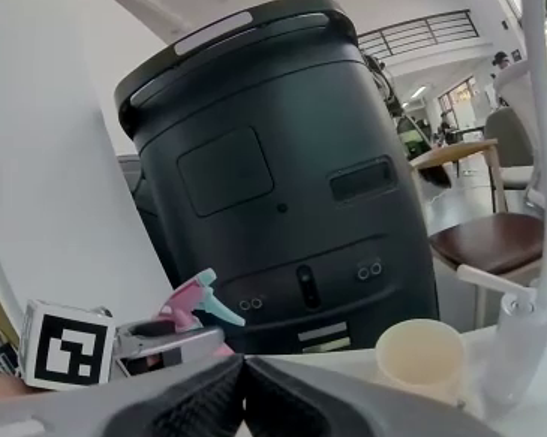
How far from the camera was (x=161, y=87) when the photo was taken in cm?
34.9

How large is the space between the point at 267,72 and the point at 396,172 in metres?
0.287

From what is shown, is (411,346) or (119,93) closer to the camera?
(411,346)

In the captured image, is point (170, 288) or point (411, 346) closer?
point (411, 346)

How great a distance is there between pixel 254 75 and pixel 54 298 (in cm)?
46.0

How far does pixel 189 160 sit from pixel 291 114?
198 mm

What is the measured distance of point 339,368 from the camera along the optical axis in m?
0.258

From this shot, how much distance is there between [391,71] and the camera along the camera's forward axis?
14.235 ft

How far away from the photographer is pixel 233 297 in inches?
16.90

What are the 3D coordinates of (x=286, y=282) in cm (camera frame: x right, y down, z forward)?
(2.7, 11.8, 41.4)

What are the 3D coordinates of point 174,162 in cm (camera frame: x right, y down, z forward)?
(-18.4, -11.0, 40.1)

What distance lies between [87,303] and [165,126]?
33.8 centimetres

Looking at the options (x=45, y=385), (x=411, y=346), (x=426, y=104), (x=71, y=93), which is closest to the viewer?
(x=45, y=385)

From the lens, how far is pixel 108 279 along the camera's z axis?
278 mm

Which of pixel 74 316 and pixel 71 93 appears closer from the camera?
pixel 74 316

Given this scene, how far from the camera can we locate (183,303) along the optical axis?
226 millimetres

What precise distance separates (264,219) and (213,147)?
0.516 ft

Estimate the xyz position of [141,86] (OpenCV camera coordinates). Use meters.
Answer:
(-0.217, -0.236, 0.327)

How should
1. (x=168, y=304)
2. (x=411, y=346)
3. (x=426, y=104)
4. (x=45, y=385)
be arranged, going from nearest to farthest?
(x=45, y=385), (x=411, y=346), (x=168, y=304), (x=426, y=104)

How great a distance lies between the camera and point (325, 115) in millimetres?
380

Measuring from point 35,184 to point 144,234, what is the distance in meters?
0.202

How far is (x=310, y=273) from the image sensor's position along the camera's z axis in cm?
40.9

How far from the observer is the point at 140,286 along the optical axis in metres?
0.330
